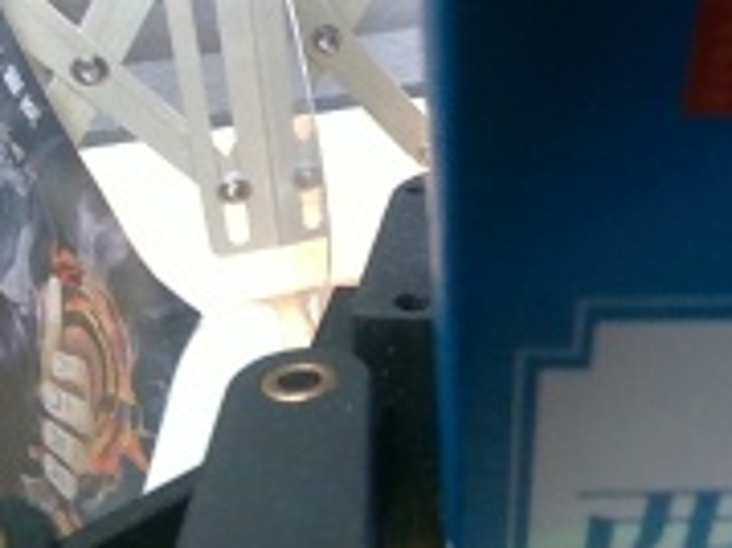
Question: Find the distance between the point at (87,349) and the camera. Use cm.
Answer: 26 centimeters

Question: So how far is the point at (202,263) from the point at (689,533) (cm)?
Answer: 30 centimeters

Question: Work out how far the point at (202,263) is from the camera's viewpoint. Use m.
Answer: 0.34 meters

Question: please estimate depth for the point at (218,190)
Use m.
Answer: 0.30 meters

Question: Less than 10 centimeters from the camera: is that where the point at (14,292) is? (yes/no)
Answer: No

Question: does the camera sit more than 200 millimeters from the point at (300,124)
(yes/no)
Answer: Yes

